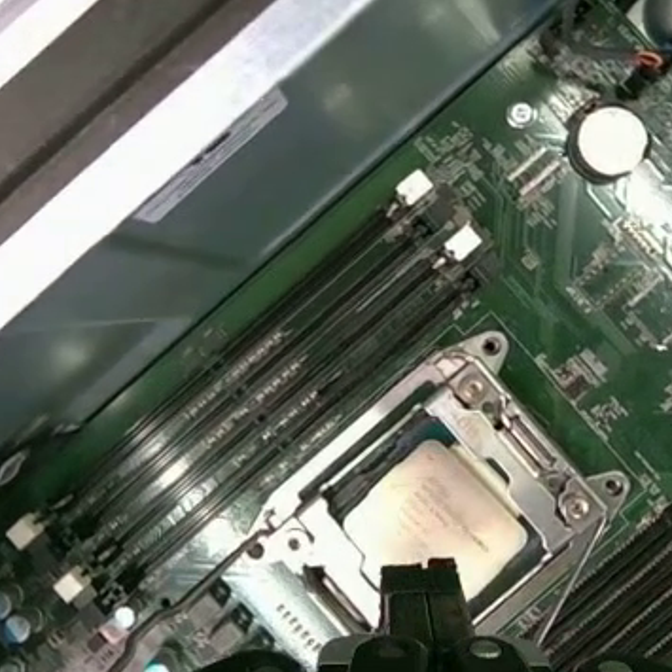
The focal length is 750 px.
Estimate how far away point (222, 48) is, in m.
0.08
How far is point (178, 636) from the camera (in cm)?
22.7
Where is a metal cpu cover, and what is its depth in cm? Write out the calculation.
Location: (443, 470)
Edges: (330, 610), (540, 428)
Size in pixels = √((540 - 330)² + (610 - 428)²) = 278 px
Actual size ≈ 8.2 cm
Depth = focal length × actual size / size in pixels = 750 × 8.2 / 278 = 22.1 cm
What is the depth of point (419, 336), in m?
0.22
